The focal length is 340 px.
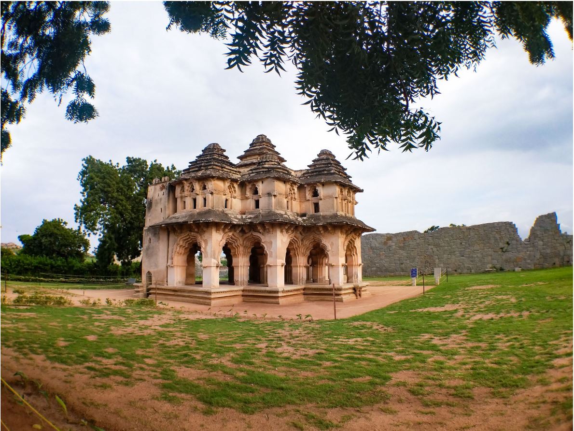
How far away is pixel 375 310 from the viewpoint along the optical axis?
12.3 meters

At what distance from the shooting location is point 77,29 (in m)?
4.53

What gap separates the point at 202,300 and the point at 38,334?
9.59 meters

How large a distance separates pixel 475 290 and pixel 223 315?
27.1ft

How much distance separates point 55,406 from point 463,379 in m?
5.20

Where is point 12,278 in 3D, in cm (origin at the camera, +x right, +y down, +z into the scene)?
(-1105, 252, 1383)

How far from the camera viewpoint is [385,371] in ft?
18.1

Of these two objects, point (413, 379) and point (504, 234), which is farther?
point (504, 234)

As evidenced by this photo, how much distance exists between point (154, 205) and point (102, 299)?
510 cm

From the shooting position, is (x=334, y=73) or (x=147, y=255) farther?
(x=147, y=255)

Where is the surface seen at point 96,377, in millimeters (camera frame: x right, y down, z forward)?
(-2430, 2064, 4371)

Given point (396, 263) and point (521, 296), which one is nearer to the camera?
point (521, 296)

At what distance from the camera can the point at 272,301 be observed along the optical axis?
14.6 m

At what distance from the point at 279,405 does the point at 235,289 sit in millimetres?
10855

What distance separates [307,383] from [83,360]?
313 cm

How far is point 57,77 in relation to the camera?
4555 mm

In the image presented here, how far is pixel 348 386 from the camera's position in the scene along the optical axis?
4984mm

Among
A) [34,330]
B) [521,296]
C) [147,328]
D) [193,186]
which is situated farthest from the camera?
[193,186]

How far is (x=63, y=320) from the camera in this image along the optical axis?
648 cm

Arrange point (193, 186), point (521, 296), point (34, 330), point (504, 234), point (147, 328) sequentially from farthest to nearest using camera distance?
point (504, 234) → point (193, 186) → point (147, 328) → point (521, 296) → point (34, 330)

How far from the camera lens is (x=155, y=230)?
651 inches

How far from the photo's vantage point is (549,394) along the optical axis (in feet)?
11.6

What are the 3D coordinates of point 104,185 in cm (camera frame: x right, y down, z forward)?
(-958, -156, 1801)
